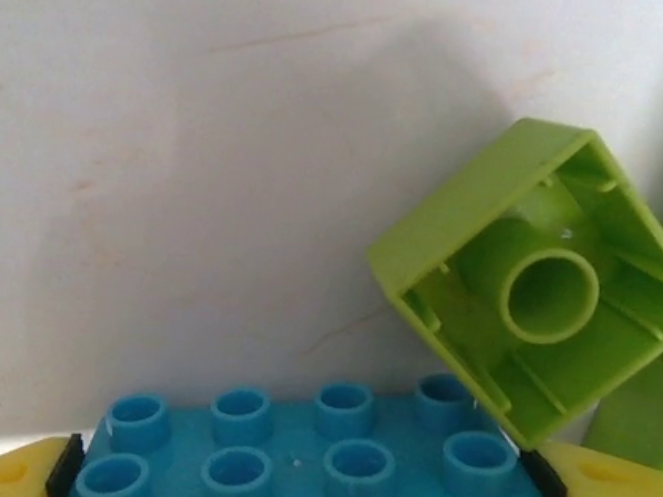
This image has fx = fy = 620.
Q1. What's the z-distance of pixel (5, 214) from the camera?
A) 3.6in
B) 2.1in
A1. A)

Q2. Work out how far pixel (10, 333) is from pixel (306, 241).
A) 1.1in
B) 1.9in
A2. B)

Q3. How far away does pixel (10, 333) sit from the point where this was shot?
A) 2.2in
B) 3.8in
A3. B)

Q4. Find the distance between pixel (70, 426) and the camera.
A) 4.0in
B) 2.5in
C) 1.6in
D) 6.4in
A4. A)

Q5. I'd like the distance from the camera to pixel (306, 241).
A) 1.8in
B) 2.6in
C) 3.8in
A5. C)

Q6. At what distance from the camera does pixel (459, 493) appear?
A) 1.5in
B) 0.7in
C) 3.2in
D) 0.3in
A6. C)

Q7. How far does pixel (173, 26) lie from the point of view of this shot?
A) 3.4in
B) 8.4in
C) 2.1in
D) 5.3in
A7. A)

